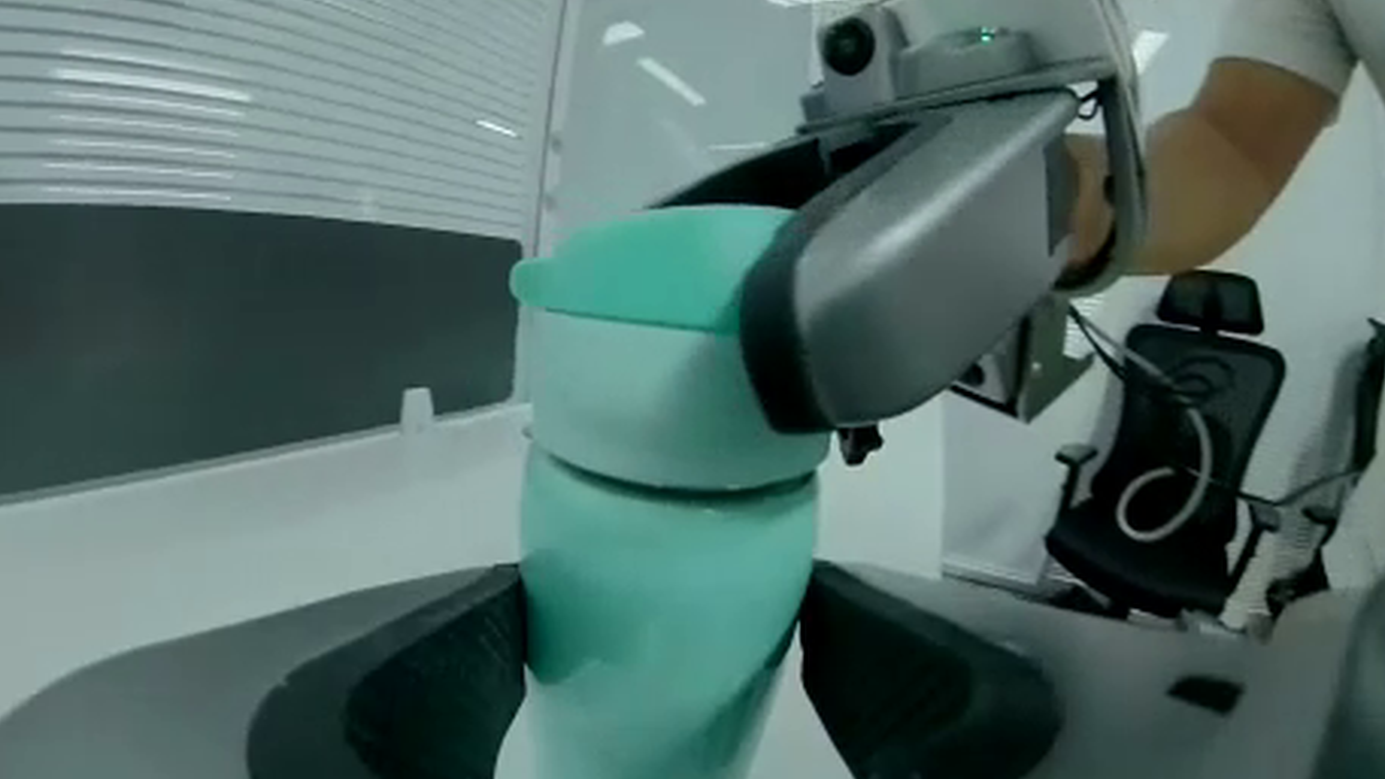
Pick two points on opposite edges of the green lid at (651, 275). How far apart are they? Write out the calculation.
Actual size ≈ 1.6 cm
Opposite edges: (651, 213), (651, 322)
Size in the image = 322 − 213 = 109 px
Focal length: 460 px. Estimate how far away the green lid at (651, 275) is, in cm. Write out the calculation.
Distance from the camera = focal length × actual size ÷ size in the image = 460 × 1.6 ÷ 109 = 6.8 cm
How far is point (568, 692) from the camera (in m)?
0.075
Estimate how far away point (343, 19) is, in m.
0.388
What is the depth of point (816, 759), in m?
0.173
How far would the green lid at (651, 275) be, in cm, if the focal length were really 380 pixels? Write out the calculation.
Distance from the camera = focal length × actual size ÷ size in the image = 380 × 1.6 ÷ 109 = 5.6 cm
